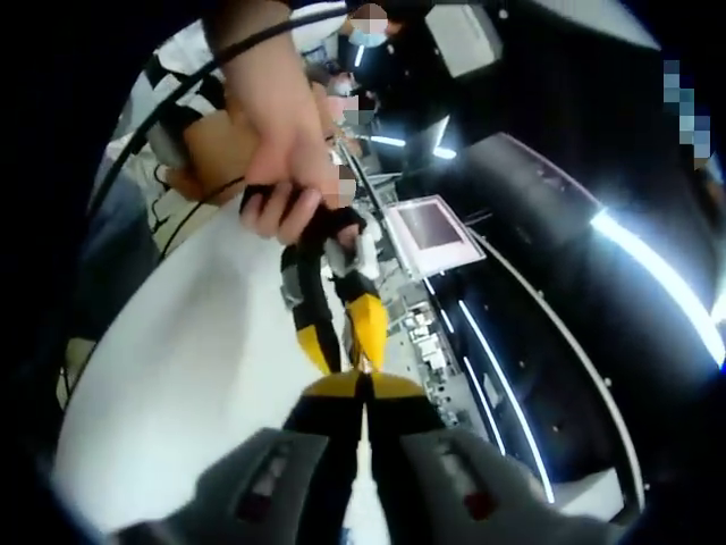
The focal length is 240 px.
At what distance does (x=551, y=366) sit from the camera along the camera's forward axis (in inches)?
94.13

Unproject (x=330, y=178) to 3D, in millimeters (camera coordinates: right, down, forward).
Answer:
(-29, -82, 205)

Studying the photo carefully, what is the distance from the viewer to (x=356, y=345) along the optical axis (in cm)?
15.4

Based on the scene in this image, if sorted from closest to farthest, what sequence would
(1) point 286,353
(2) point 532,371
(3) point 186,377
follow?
(3) point 186,377
(1) point 286,353
(2) point 532,371

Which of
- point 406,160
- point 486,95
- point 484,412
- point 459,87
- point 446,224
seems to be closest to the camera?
point 446,224

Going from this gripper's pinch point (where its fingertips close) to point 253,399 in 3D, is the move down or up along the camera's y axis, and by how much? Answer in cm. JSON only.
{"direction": "down", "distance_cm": 5.3}

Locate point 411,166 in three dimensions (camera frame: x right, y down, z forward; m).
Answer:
(0.324, -0.683, 1.453)

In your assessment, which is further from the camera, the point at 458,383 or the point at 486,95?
the point at 458,383

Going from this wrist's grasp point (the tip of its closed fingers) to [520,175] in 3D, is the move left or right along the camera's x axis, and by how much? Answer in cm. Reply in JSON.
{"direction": "right", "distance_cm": 55.4}

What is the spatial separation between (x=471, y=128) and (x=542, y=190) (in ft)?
9.456

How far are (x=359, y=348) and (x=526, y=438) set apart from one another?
16.943 feet

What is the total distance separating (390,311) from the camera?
139.23 inches

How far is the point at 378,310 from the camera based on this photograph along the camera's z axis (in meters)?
0.166

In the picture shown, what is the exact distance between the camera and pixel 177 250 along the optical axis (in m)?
0.140

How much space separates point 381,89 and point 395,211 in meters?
4.934

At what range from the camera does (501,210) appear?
68.4 cm

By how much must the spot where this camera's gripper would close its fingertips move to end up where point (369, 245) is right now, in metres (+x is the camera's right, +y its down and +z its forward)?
(-0.006, -0.074, 0.063)

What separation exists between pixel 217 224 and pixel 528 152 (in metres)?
1.014

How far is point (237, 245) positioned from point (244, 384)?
14.2 centimetres

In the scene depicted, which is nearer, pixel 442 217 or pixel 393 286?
pixel 442 217

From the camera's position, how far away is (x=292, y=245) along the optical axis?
0.208 meters

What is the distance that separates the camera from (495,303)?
394.4cm

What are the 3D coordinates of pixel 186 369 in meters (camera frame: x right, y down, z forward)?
(-0.113, 0.064, 0.113)

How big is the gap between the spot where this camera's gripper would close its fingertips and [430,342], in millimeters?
5270

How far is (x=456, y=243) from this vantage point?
0.709 m

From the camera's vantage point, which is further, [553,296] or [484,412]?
[484,412]

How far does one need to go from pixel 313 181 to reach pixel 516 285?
3.874m
